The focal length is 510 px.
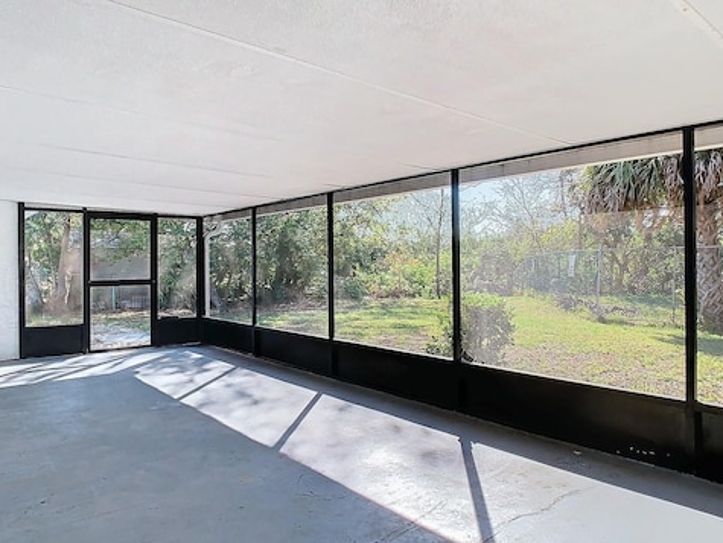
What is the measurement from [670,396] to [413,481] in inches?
74.4

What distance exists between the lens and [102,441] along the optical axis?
4.11m

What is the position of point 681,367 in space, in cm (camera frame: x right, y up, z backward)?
(321, -96, -502)

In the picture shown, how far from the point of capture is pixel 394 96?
278 cm

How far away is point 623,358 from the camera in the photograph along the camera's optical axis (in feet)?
17.9

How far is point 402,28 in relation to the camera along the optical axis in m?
1.95

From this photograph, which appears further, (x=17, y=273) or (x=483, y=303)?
(x=17, y=273)

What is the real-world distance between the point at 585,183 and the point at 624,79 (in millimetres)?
3669

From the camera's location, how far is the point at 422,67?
235cm

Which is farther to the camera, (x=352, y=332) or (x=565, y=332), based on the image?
(x=352, y=332)

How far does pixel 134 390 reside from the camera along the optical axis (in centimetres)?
582

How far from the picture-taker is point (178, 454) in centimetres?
385

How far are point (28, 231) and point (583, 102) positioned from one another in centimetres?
786

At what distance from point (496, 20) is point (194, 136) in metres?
2.43

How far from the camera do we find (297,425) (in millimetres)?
4507

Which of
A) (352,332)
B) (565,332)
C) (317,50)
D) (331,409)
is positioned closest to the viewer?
(317,50)

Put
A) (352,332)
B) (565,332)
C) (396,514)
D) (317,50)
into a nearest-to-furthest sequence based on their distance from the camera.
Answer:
(317,50)
(396,514)
(565,332)
(352,332)

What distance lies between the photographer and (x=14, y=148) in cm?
398

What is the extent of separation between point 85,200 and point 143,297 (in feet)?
6.90

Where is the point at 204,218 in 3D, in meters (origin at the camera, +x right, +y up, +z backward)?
(-2.84, 0.97, -9.31)

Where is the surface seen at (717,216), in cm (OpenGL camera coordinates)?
(369, 57, -517)

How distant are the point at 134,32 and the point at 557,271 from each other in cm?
518
